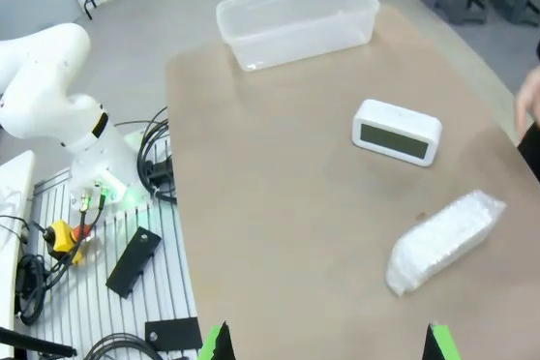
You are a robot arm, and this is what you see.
How long do you think the clock is? In millimeters, please. Format: JSON
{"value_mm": 134}
